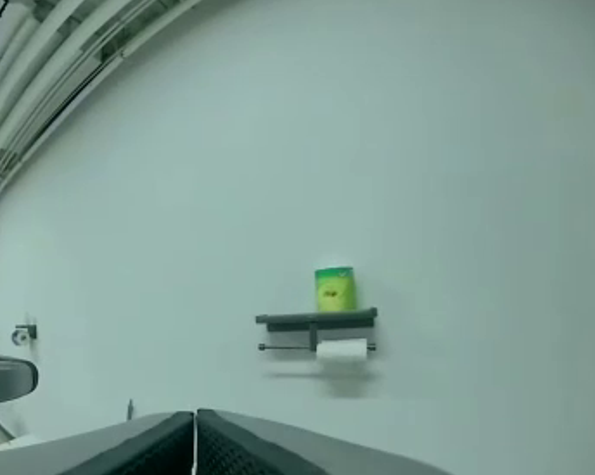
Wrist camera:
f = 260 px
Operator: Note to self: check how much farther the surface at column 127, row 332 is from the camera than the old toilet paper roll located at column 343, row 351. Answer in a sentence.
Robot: The extra depth of the surface at column 127, row 332 over the old toilet paper roll located at column 343, row 351 is 25.7 centimeters.
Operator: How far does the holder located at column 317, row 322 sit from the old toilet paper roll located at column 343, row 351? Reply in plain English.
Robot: Straight-line distance, the old toilet paper roll located at column 343, row 351 to the holder located at column 317, row 322: 9.1 centimeters.
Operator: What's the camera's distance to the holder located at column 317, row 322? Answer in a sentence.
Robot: The camera's distance to the holder located at column 317, row 322 comes out to 62.4 centimeters.
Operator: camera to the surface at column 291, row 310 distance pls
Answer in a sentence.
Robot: The depth of the surface at column 291, row 310 is 73.0 centimeters.
